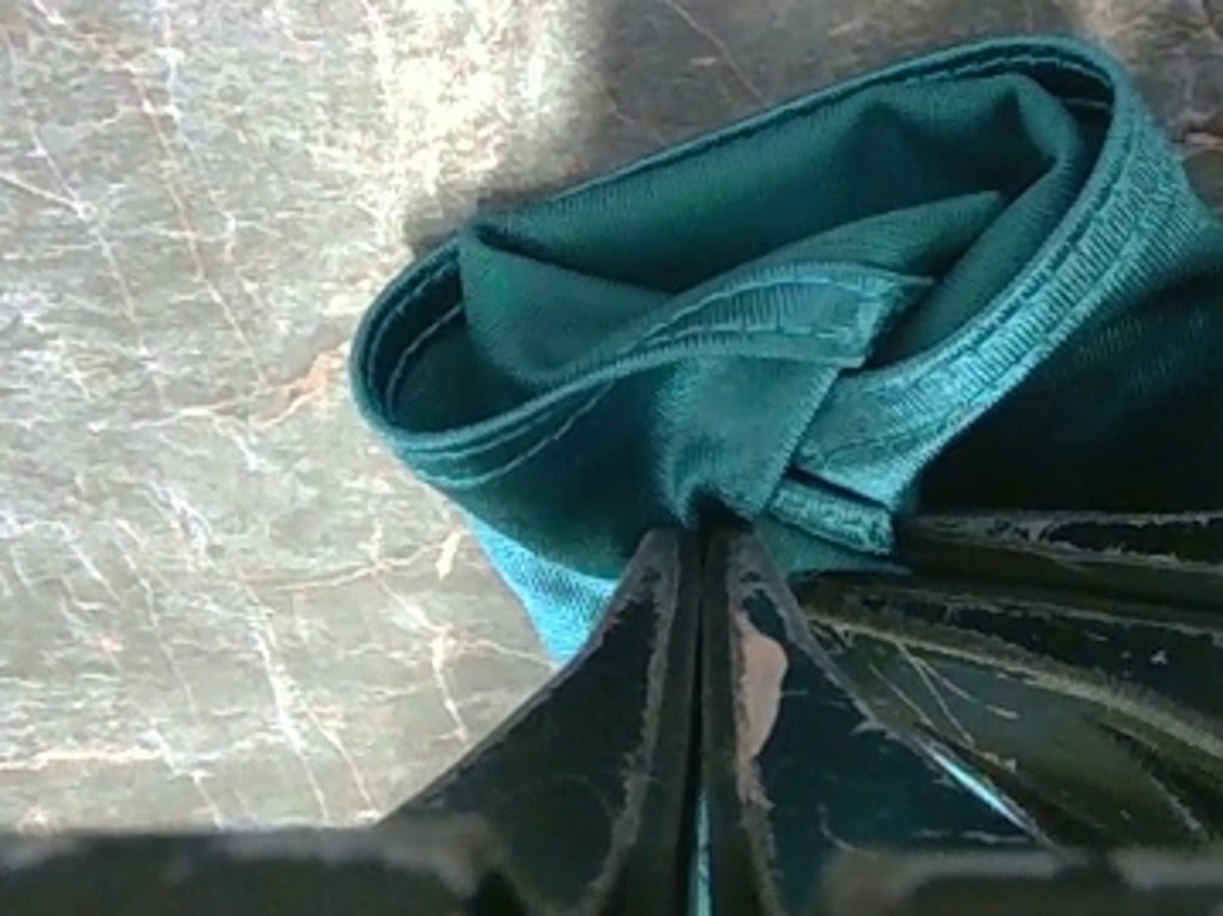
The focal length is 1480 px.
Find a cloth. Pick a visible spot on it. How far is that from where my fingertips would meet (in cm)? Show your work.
Where the fingertips would meet: pixel (702, 564), depth ≈ 14.9 cm
Cloth: pixel (884, 308), depth ≈ 12.9 cm
Forward = object depth - fingertip depth = 12.9 - 14.9 = -2.0 cm
Right of the fingertips ≈ 1.6 cm
Down from the fingertips ≈ -2.5 cm
Straight-line distance = sqrt(forward^2 + right^2 + down^2) = sqrt((-2.0)^2 + 1.6^2 + (-2.5)^2) = 3.6 cm
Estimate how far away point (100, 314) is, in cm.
15.7
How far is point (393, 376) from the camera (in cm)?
14.5
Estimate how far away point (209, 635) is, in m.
0.18
